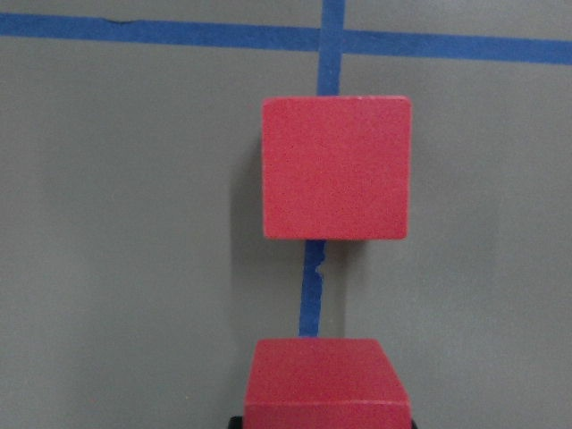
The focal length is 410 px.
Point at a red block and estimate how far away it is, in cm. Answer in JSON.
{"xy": [316, 383], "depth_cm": 13.7}
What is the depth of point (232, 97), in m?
0.189
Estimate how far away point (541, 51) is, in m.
0.180
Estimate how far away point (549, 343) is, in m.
0.198
